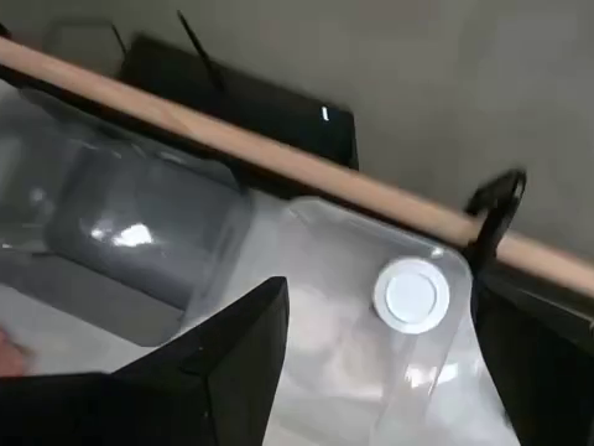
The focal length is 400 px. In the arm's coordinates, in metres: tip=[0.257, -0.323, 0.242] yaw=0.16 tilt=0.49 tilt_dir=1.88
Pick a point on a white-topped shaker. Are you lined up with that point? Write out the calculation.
White-topped shaker: at (411, 295)
Going straight down, the gripper lands at: (382, 283)
Offset right in the image ≈ 0.017 m
Offset up in the image ≈ -0.007 m
Image right, in the arm's axes = (cos(yaw), sin(yaw)) = (cos(0.16), sin(0.16)) = (0.987, 0.159)
Image up, in the arm's axes = (-sin(yaw), cos(yaw)) = (-0.159, 0.987)
Move = offset right · image right + offset up · image up = 0.017 · (0.987, 0.159) + (-0.007) · (-0.159, 0.987) = (0.018, -0.004) m
Goal = tip + move = (0.257, -0.323) + (0.018, -0.004) = (0.275, -0.327) m
Length of the move = √(0.018² + (-0.004)²) = 0.018 m
Lined up (within 0.02 m)? 0.018 < 0.02, so yes
